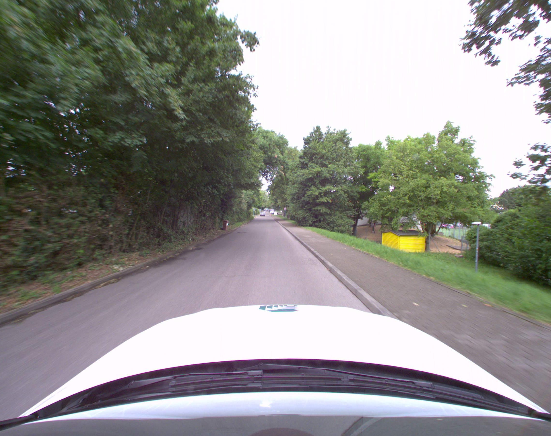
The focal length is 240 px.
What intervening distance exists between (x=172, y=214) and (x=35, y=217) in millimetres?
6497

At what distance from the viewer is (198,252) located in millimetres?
9912

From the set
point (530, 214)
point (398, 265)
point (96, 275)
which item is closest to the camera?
point (96, 275)

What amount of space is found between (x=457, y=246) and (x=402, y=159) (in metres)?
12.1

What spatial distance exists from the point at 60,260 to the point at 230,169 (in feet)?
24.5

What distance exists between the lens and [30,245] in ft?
15.1

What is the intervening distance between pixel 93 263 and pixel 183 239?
20.9ft

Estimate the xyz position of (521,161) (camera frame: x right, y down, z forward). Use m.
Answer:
(8.85, -1.99, 8.45)

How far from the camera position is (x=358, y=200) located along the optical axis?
33950 millimetres

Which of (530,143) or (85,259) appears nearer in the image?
(85,259)

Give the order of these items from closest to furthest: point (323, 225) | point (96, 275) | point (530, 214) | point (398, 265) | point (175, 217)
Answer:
1. point (96, 275)
2. point (398, 265)
3. point (175, 217)
4. point (530, 214)
5. point (323, 225)

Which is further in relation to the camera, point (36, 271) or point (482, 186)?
point (482, 186)

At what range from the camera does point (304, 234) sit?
18.1 metres

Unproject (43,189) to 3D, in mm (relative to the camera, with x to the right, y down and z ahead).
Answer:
(-4811, -593, 4874)

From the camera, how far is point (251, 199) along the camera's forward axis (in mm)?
41357

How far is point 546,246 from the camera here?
1357cm

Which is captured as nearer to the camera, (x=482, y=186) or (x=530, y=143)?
(x=530, y=143)

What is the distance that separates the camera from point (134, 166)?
7107 mm

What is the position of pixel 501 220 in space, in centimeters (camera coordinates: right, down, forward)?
(1914, 17, 1994)

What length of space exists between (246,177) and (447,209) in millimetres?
20060

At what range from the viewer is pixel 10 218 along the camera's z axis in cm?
427

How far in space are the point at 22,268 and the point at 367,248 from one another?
979cm

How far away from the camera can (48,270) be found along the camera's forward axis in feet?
17.0
